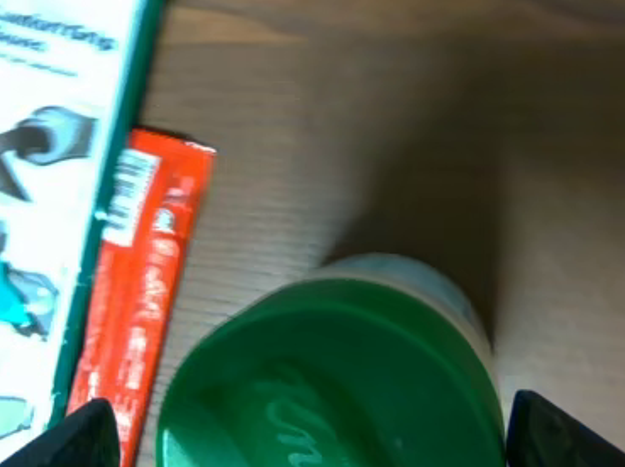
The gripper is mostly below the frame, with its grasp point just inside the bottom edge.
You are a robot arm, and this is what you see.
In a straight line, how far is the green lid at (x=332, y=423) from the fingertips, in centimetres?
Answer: roughly 0.8 centimetres
